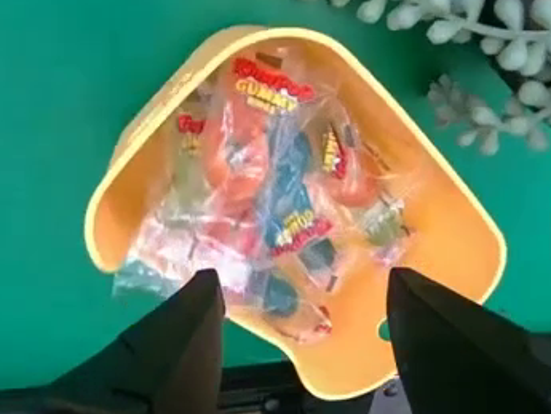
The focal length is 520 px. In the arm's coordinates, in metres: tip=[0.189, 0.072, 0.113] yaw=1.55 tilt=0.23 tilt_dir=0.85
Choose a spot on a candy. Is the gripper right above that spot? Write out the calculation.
Candy: at (281, 200)
Where the gripper would land: (250, 173)
Offset right in the image ≈ 0.012 m
Offset up in the image ≈ -0.015 m
Image right, in the arm's axes = (cos(yaw), sin(yaw)) = (cos(1.55), sin(1.55)) = (0.021, 1.000)
Image up, in the arm's axes = (-sin(yaw), cos(yaw)) = (-1.000, 0.021)
Move = offset right * image right + offset up * image up = 0.012 * (0.021, 1.000) + (-0.015) * (-1.000, 0.021) = (0.015, 0.012) m
Target = tip + move = (0.189, 0.072) + (0.015, 0.012) = (0.204, 0.084) m
Distance to move = sqrt(0.015^2 + 0.012^2) = 0.019 m
Lined up (within 0.02 m)? 0.019 < 0.02, so yes
